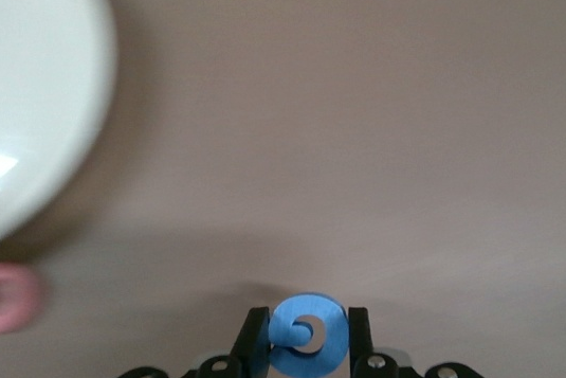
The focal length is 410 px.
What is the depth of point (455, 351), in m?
0.209
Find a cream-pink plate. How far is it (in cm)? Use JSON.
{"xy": [36, 84], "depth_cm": 21.2}
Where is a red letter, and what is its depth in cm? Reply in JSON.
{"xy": [10, 300], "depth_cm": 19.0}
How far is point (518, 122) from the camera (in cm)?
23.9
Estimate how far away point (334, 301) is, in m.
0.150
